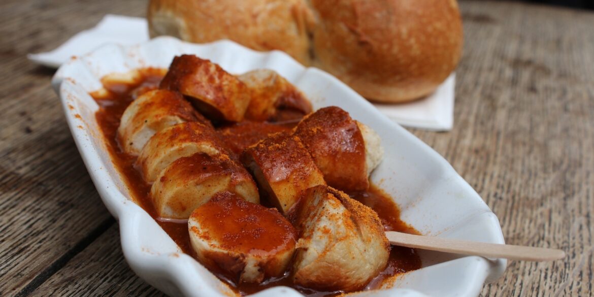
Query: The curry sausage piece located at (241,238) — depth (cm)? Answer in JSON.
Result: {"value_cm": 20.6}
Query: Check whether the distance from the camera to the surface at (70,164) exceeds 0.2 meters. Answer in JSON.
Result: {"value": true}
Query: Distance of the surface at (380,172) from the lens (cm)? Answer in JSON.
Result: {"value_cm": 25.3}
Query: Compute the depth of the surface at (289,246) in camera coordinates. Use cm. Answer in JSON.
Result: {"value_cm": 20.8}
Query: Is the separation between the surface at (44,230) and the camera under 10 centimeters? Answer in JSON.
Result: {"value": false}
